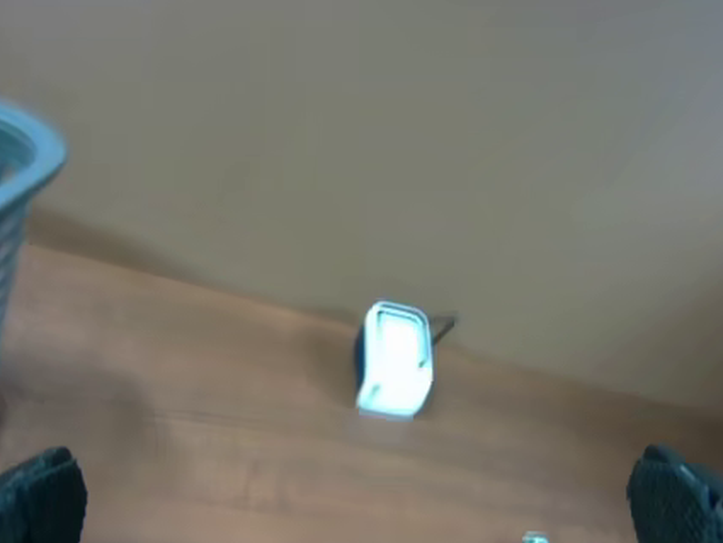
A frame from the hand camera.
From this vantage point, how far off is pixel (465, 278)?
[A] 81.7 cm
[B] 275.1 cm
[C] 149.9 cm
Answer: [A] 81.7 cm
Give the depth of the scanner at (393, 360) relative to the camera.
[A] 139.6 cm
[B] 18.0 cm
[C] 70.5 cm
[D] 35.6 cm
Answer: [C] 70.5 cm
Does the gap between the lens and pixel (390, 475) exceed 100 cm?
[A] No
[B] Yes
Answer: [A] No
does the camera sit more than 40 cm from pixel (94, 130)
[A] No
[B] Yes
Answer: [B] Yes
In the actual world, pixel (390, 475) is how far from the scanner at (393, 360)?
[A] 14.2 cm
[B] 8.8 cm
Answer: [A] 14.2 cm
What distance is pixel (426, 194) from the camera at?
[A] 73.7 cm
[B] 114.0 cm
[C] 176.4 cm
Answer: [A] 73.7 cm
